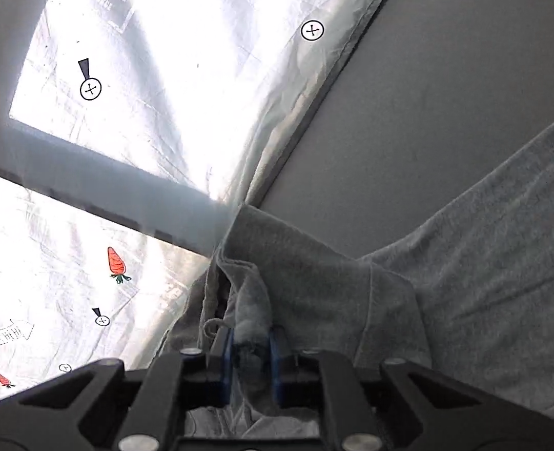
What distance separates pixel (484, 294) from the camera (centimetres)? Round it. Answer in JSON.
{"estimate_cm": 17}
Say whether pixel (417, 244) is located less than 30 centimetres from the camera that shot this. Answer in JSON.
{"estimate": true}
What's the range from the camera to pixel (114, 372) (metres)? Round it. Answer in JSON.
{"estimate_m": 0.08}
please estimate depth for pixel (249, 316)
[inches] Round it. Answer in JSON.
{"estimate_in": 6}
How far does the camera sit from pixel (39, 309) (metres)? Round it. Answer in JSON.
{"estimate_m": 0.57}
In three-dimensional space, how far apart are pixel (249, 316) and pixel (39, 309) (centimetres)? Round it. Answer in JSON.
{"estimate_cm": 60}
